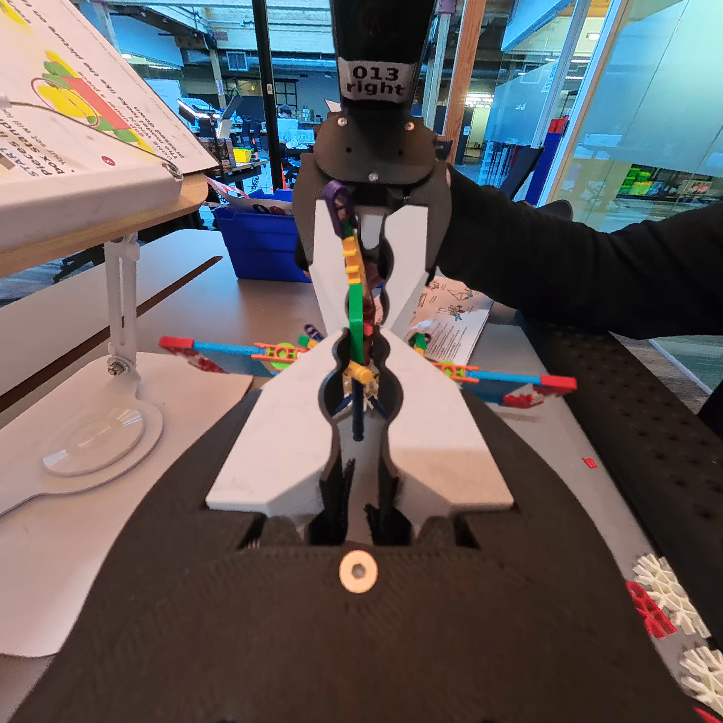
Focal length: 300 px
In terms of distance to the camera, which is greater: the surface at x=607, y=80 or the surface at x=513, y=30?
the surface at x=513, y=30
distance from camera to the surface at x=656, y=62?
2291 mm
Give the depth of the surface at x=411, y=180 relative to the camera.
176 mm
What's the camera depth reading for the surface at x=20, y=363?
306 mm
What's the depth of the surface at x=44, y=619 in this frame?
152 mm
